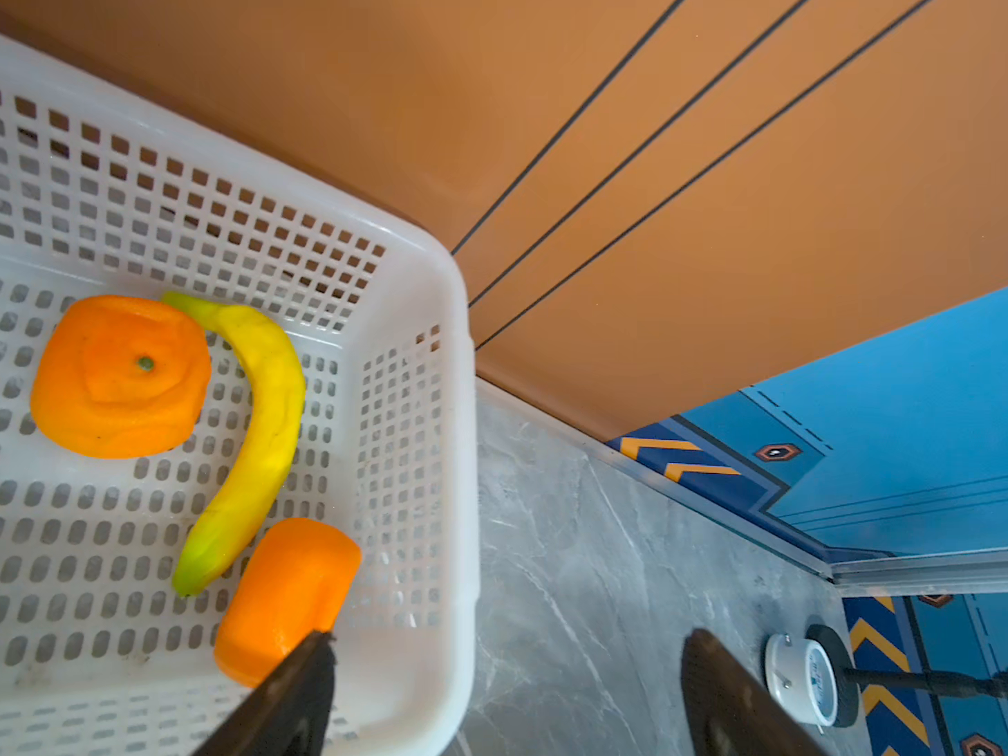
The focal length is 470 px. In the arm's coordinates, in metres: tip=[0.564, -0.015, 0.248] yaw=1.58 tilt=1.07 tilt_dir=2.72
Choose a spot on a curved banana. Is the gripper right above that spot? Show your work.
Curved banana: at (264, 430)
Going straight down, the gripper lands at: (287, 652)
Error right in the image ≈ -0.024 m
Error up in the image ≈ 0.103 m
Image right, in the arm's axes = (cos(yaw), sin(yaw)) = (cos(1.58), sin(1.58)) = (-0.009, 1.000)
Image up, in the arm's axes = (-sin(yaw), cos(yaw)) = (-1.000, -0.009)
Move = error right × image right + error up × image up = -0.024 × (-0.009, 1.000) + 0.103 × (-1.000, -0.009) = (-0.103, -0.025) m
Target = tip + move = (0.564, -0.015) + (-0.103, -0.025) = (0.461, -0.040) m
Length of the move = √((-0.103)² + (-0.025)²) = 0.106 m
Lined up (within 0.02 m)? 0.106 ≥ 0.02, so no
